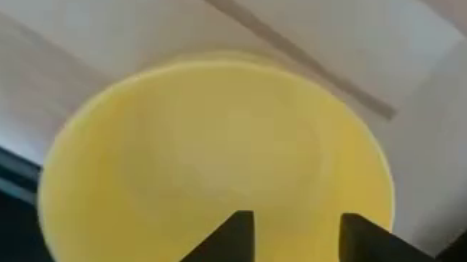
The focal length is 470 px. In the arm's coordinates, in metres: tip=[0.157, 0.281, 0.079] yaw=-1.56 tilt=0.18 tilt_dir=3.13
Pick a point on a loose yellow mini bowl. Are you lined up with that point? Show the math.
Loose yellow mini bowl: pixel (216, 208)
Going straight down, the gripper lands at: (283, 83)
Offset right in the picture ~ -0.027 m
Offset up in the picture ~ -0.052 m
Picture right, in the arm's axes = (cos(yaw), sin(yaw)) = (cos(-1.56), sin(-1.56)) = (0.011, -1.000)
Picture up, in the arm's axes = (-sin(yaw), cos(yaw)) = (1.000, 0.011)
Move = offset right * picture right + offset up * picture up = -0.027 * (0.011, -1.000) + (-0.052) * (1.000, 0.011) = (-0.052, 0.026) m
Goal = tip + move = (0.157, 0.281) + (-0.052, 0.026) = (0.105, 0.307) m
Length of the move = sqrt((-0.052)**2 + 0.026**2) = 0.058 m
Lined up (within 0.02 m)? 0.058 >= 0.02, so no
